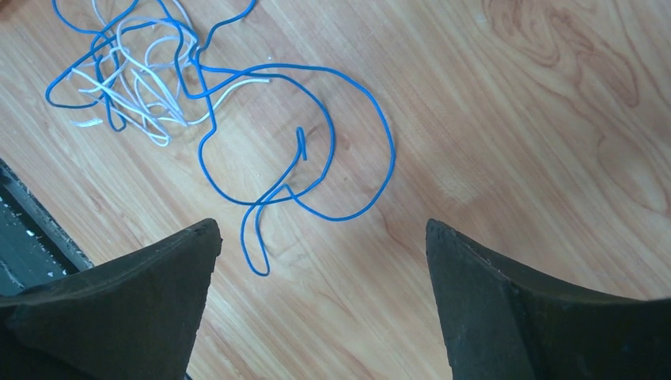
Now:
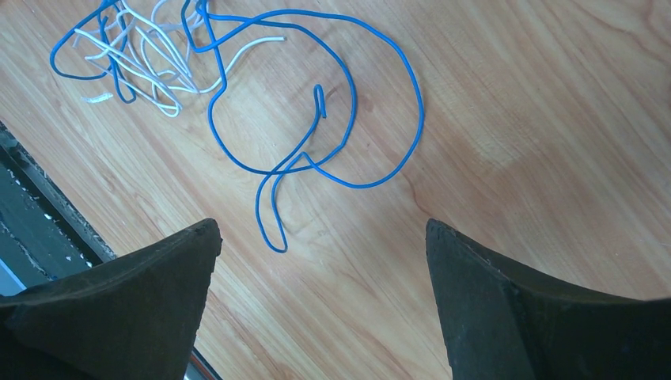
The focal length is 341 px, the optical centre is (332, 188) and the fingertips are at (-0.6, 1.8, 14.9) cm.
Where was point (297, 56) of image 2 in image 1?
[281, 96]
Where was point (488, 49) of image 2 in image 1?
[450, 102]
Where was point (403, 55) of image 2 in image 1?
[376, 103]
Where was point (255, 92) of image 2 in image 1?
[242, 126]
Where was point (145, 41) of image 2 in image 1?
[137, 80]
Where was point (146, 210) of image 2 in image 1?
[133, 230]
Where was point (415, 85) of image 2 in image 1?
[386, 128]
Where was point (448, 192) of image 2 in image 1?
[416, 224]
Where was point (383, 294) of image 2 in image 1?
[358, 313]
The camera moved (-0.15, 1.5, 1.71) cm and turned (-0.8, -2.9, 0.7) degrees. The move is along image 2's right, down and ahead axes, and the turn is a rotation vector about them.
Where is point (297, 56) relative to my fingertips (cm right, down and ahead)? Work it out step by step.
In image 1: (281, 96)
Lens distortion: small
Corrected for the turn = (281, 96) rotated by (0.8, 2.9, -0.7) degrees = (297, 92)
Shift in y = 92 - 56 = 36 px
Pixels from centre = 92 - 188 = -96 px
Depth = (focal length · move down - pixels from centre · move ahead) / shift = (341 · 1.5 - (-96) · 1.71) / 36 = (511.5 - (-164.16)) / 36 = 675.66 / 36 = 18.8 cm
Right of the camera = (x - centre x) · depth / focal length = (297 - 332) · 18.8 / 341 = -1.9 cm
Down from the camera = (y - centre y) · depth / focal length = (56 - 188) · 18.8 / 341 = -7.3 cm
Offset = (right, down, depth) - fingertips = (-1.9, -7.3, 18.8) - (-0.6, 1.8, 14.9) = (-1.3, -9.1, 3.9) cm
Between the fingers? no
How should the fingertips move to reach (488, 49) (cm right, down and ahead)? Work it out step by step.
In image 1: (450, 102)
Lens distortion: small
Corrected for the turn = (450, 102) rotated by (0.8, 2.9, -0.7) degrees = (469, 94)
Shift in y = 94 - 49 = 45 px
Pixels from centre = 94 - 188 = -94 px
Depth = (focal length · move down - pixels from centre · move ahead) / shift = (341 · 1.5 - (-94) · 1.71) / 45 = (511.5 - (-160.74)) / 45 = 672.24 / 45 = 14.9 cm
Right of the camera ≈ 7.0 cm
Down from the camera ≈ -6.2 cm
Offset = (right, down, depth) - fingertips = (7.0, -6.2, 14.9) - (-0.6, 1.8, 14.9) = (7.6, -8.0, 0.0) cm
Between the fingers? no
